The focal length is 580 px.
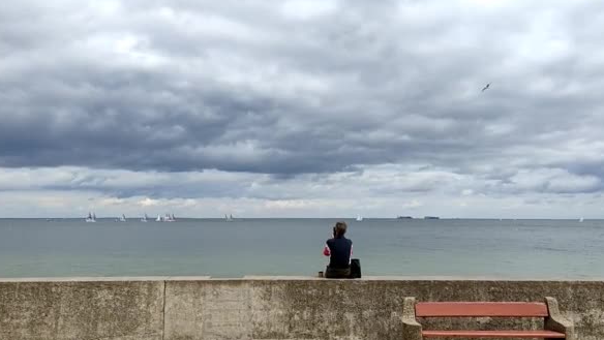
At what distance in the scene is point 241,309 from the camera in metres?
6.14

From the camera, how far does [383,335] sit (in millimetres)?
6053

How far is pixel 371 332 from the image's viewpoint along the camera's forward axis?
6.07 m

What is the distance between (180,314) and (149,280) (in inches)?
19.2

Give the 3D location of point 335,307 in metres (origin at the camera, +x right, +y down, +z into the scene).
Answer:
(0.36, 1.46, 6.13)

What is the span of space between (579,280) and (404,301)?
2.36m

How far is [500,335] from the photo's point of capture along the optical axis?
16.1 feet

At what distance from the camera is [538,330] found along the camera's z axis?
6.03 meters

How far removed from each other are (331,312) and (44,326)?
9.77 ft

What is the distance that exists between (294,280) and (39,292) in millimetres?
2659

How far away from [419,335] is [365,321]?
1.32 m

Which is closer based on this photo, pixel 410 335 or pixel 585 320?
pixel 410 335

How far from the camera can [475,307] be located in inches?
199

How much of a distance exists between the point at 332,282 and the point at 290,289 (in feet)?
1.51

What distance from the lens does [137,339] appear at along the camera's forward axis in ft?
19.7

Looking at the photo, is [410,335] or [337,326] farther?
[337,326]

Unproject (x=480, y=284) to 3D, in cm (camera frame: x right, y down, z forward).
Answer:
(192, 124, 620)

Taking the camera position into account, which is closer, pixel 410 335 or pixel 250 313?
pixel 410 335

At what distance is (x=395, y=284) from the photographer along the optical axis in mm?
6132

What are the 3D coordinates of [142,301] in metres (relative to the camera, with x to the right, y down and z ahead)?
(-1.68, 1.38, 6.06)

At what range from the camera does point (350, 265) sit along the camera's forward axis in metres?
6.80
